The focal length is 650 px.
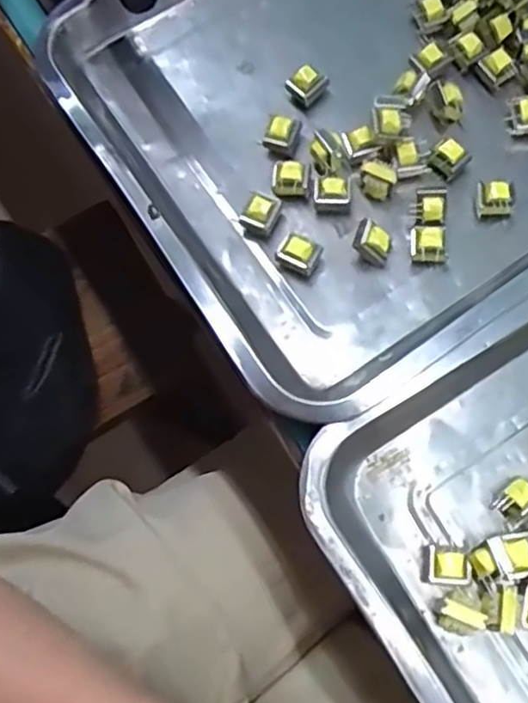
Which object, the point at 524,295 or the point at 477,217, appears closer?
the point at 524,295

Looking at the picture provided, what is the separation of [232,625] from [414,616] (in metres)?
0.197

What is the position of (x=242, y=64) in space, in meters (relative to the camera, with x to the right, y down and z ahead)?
(-0.010, -0.166, 0.380)

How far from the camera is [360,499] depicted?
12.13 inches

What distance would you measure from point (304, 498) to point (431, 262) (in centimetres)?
13.5

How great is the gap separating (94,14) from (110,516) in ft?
1.048

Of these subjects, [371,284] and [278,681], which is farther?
[278,681]

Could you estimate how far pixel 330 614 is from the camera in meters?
0.526

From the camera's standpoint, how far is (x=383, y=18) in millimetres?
370

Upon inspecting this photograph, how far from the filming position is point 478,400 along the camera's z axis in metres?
0.316

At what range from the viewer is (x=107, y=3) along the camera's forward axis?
37.6cm

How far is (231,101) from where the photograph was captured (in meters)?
0.376

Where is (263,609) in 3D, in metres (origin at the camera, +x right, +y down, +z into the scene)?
(0.003, 0.185, 0.476)

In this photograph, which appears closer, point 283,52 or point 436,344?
point 436,344

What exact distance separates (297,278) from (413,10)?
0.572ft

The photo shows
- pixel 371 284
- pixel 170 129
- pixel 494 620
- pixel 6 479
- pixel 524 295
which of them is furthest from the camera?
pixel 6 479

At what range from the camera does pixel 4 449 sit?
63.4 centimetres

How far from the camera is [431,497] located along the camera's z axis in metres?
0.305

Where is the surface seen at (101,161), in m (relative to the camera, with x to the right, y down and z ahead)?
(-0.080, -0.097, 0.343)

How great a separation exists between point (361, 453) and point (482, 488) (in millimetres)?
62

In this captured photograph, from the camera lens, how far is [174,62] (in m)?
0.383

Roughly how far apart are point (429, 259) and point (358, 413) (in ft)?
0.296

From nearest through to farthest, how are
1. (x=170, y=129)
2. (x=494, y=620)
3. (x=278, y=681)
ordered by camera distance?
(x=494, y=620) → (x=170, y=129) → (x=278, y=681)
